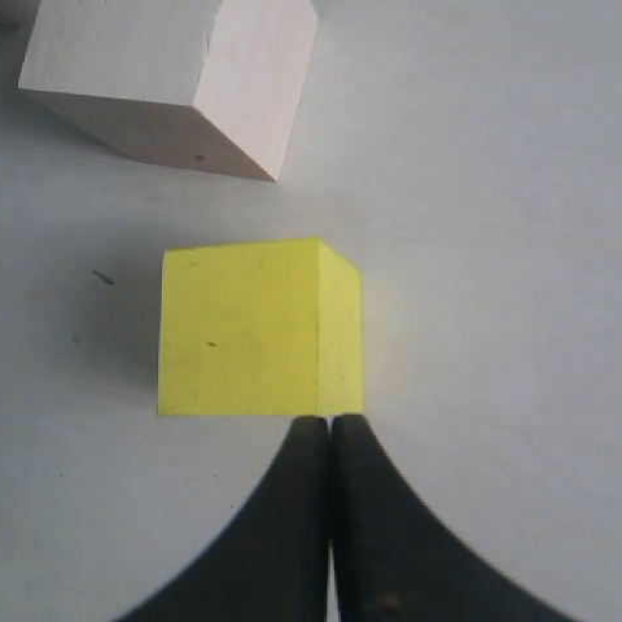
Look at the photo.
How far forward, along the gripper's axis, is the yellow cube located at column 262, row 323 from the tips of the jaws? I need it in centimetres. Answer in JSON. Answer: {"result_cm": 9.9}
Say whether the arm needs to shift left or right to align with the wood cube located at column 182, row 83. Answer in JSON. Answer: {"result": "left"}
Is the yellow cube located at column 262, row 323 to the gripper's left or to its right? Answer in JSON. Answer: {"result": "left"}
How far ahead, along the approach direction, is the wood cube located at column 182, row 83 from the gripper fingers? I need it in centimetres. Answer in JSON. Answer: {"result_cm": 13.1}
